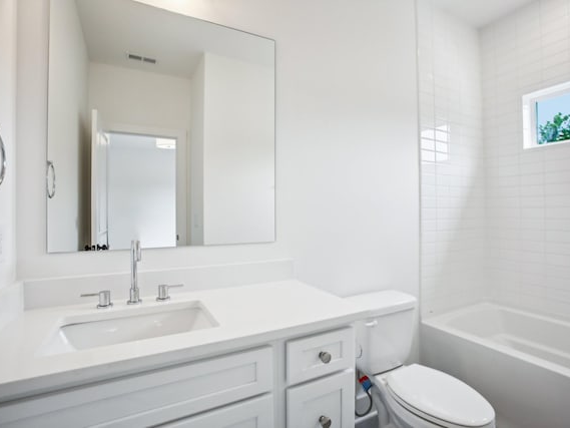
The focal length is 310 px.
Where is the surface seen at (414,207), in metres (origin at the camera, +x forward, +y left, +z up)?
(2.04, -0.87, 0.04)

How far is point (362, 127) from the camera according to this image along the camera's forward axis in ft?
5.95

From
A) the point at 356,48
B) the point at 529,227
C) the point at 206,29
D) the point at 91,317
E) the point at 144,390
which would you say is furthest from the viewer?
the point at 529,227

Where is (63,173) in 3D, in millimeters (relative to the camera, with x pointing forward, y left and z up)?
(1161, 829, 150)

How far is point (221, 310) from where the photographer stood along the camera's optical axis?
1066 millimetres

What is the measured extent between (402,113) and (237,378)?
1826mm

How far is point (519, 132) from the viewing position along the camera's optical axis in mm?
2244

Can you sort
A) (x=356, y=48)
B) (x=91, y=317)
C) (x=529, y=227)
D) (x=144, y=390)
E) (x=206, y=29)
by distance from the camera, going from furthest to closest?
(x=529, y=227) → (x=356, y=48) → (x=206, y=29) → (x=91, y=317) → (x=144, y=390)

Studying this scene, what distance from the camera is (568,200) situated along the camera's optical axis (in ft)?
6.53

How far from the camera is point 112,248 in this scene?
1222mm

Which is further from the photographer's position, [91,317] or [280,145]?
[280,145]

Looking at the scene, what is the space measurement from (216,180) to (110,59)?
63 cm

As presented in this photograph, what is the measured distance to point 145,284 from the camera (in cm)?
123

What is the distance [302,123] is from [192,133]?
0.57m

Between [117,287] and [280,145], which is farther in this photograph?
[280,145]

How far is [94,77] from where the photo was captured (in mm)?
1207

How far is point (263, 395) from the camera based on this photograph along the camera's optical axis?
0.88 m

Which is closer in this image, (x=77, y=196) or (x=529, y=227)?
(x=77, y=196)

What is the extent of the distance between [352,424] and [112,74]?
158cm

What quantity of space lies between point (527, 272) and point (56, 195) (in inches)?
113

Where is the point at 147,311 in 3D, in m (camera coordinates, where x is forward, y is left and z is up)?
(1.10, 0.49, -0.35)

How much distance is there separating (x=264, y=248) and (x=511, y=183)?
202 cm

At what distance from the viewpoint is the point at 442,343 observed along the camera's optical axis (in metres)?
1.88
